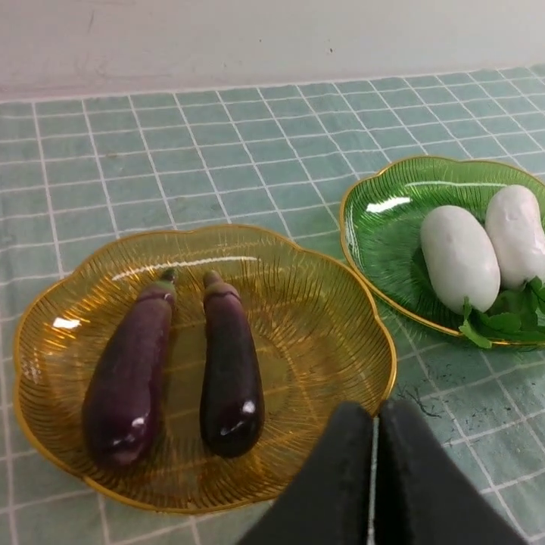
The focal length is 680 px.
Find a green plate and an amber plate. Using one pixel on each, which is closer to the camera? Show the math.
Green plate: pixel (388, 201), depth ≈ 63.0 cm
Amber plate: pixel (325, 347), depth ≈ 52.3 cm
Compare the depths: 52.3 < 63.0
Answer: amber plate
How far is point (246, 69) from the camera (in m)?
0.796
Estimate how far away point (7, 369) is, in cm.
47.2
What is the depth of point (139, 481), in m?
0.418
